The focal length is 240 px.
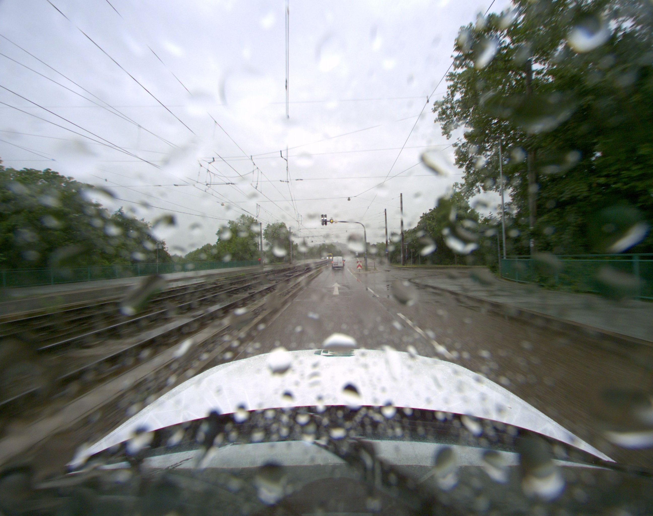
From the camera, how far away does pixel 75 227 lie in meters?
19.4

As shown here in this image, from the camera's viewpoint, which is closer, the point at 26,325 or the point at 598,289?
the point at 26,325

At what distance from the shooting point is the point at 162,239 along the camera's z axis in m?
54.2

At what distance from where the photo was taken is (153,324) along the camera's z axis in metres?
6.00

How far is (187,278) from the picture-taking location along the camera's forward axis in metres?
22.0

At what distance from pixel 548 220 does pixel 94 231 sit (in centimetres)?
3145

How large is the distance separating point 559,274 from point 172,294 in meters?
16.1

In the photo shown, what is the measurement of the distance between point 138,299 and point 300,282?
7332 mm

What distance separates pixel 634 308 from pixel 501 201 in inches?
586

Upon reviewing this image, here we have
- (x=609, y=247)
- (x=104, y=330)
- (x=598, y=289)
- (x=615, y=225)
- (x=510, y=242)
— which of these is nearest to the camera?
(x=104, y=330)

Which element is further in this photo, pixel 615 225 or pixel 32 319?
pixel 615 225

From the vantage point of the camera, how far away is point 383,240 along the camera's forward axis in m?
24.5

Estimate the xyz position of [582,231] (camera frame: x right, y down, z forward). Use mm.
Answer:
(11675, -1139, 11353)

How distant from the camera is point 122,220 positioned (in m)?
50.1

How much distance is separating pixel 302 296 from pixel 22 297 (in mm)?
14957

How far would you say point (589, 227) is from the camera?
11113mm

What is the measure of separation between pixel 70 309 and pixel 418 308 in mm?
11233

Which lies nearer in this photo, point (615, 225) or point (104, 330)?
point (104, 330)

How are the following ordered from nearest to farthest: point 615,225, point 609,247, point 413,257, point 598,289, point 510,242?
point 598,289, point 615,225, point 609,247, point 510,242, point 413,257

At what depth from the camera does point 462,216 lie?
36382 mm

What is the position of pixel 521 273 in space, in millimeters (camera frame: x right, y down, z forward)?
(8928, 787, 11434)

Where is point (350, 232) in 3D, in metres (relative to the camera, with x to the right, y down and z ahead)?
(1.96, -2.42, 24.79)

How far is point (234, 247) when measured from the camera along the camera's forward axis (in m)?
49.1
